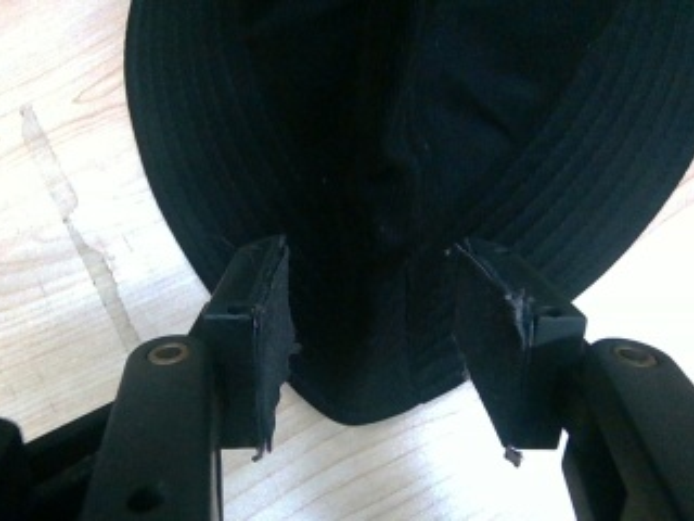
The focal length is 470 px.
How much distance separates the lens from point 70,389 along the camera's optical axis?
18.6 cm

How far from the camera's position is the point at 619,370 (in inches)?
2.66

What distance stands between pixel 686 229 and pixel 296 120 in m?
0.16

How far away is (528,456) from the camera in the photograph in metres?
0.18

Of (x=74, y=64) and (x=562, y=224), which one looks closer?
(x=562, y=224)

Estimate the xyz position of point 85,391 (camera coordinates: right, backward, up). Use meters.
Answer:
(-0.106, -0.185, -0.053)

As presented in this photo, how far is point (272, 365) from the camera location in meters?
0.09

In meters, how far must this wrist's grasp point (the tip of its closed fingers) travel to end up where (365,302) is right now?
0.06

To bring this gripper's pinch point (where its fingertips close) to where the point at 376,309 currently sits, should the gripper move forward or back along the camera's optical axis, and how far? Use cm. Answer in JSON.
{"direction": "forward", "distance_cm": 5.4}

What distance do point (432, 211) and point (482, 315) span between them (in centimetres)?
8.8

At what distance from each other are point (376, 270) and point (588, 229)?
0.279 feet

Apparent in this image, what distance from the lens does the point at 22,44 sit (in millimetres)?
212

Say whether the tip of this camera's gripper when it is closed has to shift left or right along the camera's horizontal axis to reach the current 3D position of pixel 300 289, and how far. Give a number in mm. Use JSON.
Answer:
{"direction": "left", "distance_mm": 23}

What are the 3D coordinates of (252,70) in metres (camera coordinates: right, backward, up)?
(-0.039, -0.190, 0.077)

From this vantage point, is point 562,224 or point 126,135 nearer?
point 562,224

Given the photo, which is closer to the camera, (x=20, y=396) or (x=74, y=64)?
(x=20, y=396)

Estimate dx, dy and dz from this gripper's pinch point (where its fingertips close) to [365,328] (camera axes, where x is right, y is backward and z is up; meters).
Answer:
(0.001, -0.054, -0.017)

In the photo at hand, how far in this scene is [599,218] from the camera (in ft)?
0.60

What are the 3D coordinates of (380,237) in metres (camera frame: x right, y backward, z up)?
(0.012, -0.169, 0.008)

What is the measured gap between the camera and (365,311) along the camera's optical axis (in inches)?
6.63

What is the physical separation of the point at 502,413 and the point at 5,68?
253 mm

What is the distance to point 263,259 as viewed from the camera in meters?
0.09

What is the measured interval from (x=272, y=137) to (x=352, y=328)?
0.08 metres

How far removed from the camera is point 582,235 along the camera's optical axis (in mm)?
183
